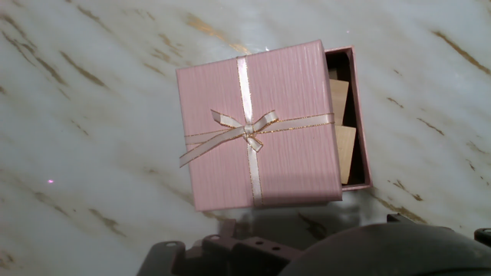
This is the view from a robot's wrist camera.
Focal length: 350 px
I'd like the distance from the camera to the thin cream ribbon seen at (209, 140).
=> The camera is 351 mm from the thin cream ribbon seen at (209, 140).
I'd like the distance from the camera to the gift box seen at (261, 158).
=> The camera is 339 mm from the gift box seen at (261, 158).
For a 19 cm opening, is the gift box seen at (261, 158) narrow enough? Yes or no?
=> yes
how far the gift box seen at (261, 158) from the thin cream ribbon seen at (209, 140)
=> Approximately 57 mm.
